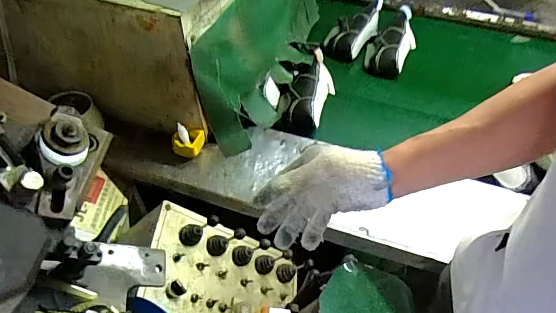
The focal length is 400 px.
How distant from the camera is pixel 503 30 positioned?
4.426 ft

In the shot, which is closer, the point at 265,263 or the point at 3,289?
the point at 3,289

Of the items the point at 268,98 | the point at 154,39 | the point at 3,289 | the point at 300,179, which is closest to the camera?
the point at 3,289

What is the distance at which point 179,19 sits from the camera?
29.33 inches

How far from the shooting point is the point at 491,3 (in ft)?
4.650

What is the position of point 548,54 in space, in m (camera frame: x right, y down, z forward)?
(0.892, -0.337, 1.278)

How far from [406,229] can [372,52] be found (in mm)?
650

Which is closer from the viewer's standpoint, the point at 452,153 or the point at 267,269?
the point at 452,153

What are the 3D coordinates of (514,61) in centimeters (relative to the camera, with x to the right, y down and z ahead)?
(77.9, -31.4, 128.2)

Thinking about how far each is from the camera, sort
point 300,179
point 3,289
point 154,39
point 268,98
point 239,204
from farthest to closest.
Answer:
point 268,98 > point 239,204 > point 154,39 > point 300,179 > point 3,289

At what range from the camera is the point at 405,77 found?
48.32 inches

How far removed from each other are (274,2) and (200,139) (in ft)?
1.539

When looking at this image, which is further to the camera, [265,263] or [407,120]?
[407,120]

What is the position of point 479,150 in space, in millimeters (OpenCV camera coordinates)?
(224, -6, 434)

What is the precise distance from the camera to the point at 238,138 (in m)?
0.999

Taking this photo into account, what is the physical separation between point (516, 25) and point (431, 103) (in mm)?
487

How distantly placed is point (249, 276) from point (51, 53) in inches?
26.20

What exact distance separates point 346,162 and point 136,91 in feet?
2.080

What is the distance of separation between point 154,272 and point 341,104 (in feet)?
2.657

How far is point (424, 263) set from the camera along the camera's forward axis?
2.675 ft

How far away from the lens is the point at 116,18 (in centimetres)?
79.1

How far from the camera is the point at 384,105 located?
117.3 cm

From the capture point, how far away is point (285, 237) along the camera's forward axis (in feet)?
1.568
